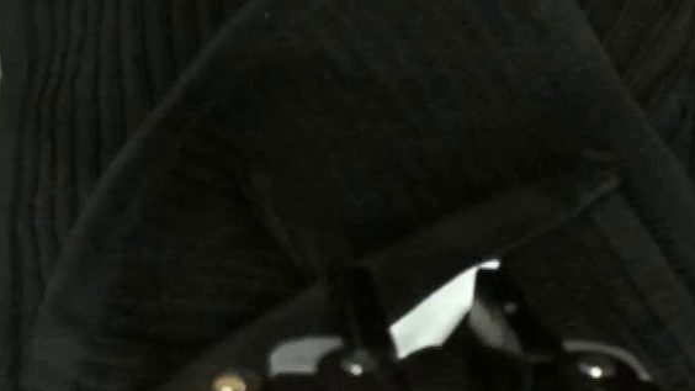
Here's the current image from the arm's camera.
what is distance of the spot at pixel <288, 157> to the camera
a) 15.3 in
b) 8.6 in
b
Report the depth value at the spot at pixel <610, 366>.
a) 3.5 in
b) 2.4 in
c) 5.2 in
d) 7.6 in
c
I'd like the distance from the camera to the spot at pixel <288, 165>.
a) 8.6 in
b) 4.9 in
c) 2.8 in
a
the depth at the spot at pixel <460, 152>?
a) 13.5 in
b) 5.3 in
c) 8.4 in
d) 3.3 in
c
